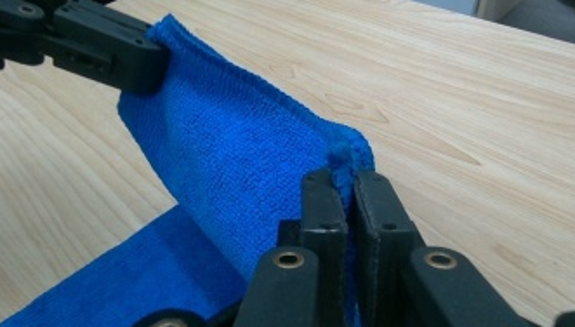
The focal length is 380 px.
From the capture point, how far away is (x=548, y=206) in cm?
21.3

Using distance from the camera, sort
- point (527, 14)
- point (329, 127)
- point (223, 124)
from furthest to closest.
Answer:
1. point (527, 14)
2. point (223, 124)
3. point (329, 127)

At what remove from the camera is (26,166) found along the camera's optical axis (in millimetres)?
296

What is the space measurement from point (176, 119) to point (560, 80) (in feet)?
0.987

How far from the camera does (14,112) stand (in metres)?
0.353

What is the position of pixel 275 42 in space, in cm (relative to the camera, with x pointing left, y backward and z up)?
(1.2, -38.5, 12.1)

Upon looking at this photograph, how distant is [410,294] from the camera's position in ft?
0.216

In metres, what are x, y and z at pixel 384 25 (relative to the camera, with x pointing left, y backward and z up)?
(-0.100, -0.385, 0.141)

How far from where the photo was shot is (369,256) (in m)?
0.075

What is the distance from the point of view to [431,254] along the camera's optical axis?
0.068m

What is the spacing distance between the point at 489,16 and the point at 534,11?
0.272 meters

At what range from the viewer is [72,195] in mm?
269

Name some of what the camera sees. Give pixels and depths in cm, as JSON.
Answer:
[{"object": "raised cloth", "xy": [237, 153], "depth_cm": 12.8}]

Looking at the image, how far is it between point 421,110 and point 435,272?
24.3 centimetres

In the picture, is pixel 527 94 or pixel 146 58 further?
pixel 527 94

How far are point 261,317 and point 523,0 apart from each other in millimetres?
1956

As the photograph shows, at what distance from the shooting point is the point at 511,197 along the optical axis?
0.725 ft

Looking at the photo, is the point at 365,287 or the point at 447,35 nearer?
the point at 365,287
